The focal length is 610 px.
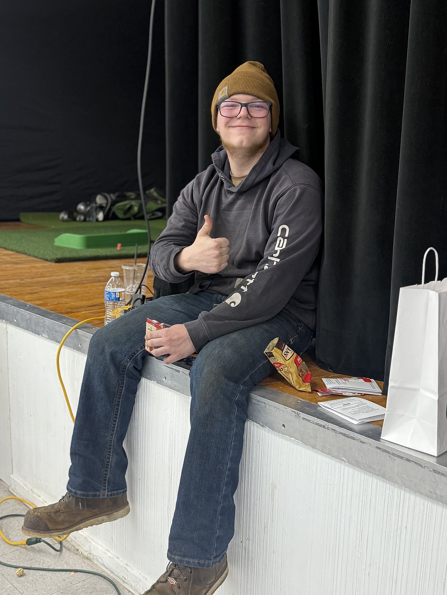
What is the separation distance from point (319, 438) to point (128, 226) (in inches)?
185

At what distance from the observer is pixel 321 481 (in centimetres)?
119

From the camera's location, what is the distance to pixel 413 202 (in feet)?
4.08

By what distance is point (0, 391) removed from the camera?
7.17 ft

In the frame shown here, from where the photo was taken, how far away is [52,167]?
6.98 metres

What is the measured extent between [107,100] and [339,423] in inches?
271

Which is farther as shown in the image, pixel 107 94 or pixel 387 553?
pixel 107 94

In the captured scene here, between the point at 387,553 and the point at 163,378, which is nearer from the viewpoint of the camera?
the point at 387,553

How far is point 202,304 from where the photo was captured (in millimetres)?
1691

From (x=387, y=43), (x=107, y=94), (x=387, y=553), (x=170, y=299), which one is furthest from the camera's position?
(x=107, y=94)

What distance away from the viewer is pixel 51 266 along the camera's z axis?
3377mm

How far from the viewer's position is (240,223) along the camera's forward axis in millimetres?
1639

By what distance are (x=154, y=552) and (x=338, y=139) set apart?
1148mm

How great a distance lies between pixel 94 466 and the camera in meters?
1.51

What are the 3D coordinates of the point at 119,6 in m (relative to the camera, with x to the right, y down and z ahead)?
(-1.24, -3.46, 7.21)

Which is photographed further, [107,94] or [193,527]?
[107,94]

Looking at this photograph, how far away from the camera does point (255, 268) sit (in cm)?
162

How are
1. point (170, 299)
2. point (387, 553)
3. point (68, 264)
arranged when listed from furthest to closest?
1. point (68, 264)
2. point (170, 299)
3. point (387, 553)

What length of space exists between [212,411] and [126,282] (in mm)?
1110

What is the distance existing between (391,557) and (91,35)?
23.5ft

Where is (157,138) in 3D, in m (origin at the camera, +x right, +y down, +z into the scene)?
(-0.87, -2.08, 7.94)

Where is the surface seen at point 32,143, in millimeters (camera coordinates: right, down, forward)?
(-2135, -1727, 6785)

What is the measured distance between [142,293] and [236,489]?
1.20 metres
